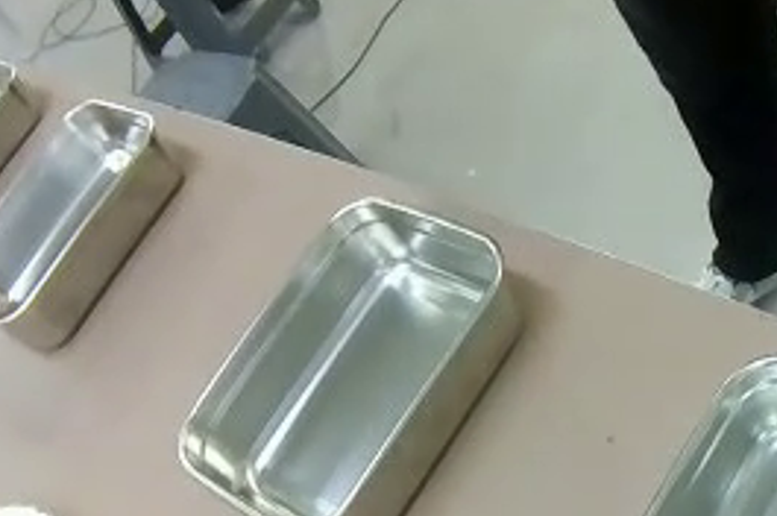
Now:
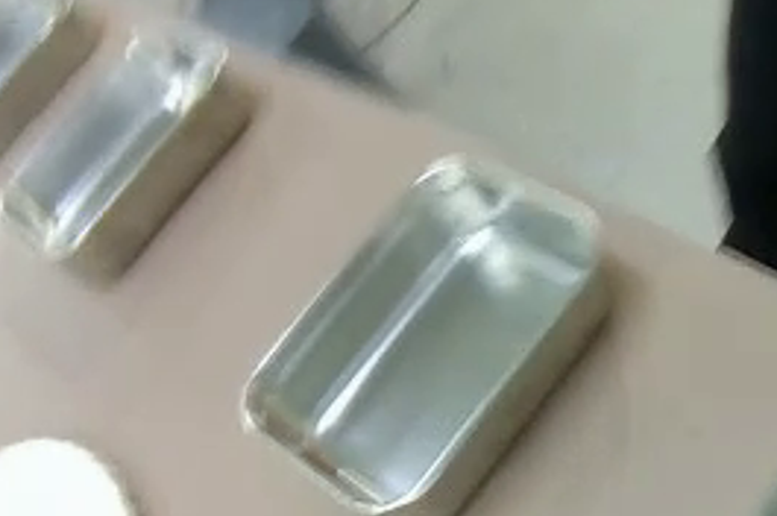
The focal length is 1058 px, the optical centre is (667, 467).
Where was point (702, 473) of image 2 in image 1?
[615, 472]
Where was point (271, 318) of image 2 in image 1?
[208, 365]
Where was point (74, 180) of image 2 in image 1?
[23, 251]
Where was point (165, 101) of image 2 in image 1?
[104, 165]
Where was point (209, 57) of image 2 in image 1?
[143, 118]
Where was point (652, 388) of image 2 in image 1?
[564, 396]
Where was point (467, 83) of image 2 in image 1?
[416, 133]
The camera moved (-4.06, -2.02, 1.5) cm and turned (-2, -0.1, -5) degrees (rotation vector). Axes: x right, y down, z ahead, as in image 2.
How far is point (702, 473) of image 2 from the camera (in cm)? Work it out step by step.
In image 1: (615, 472)
Lens distortion: small
With the camera's turn undone = (615, 472) rotated by (2, 0.1, 5) degrees = (618, 431)
Disparity in x = 618 - 702 = -84 px
Pixels from centre = 618 - 667 = -49 px
Depth = (focal length × move right - pixels from centre × move ahead) / disparity = (1058 × (-4.06) - (-49) × 1.5) / (-84) = (-4295.48 - (-73.5)) / (-84) = -4221.98 / (-84) = 50.3 cm
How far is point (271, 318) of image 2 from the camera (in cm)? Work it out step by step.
In image 1: (208, 365)
Lens distortion: too large to triangulate
Depth by eye ≈ 60.1 cm
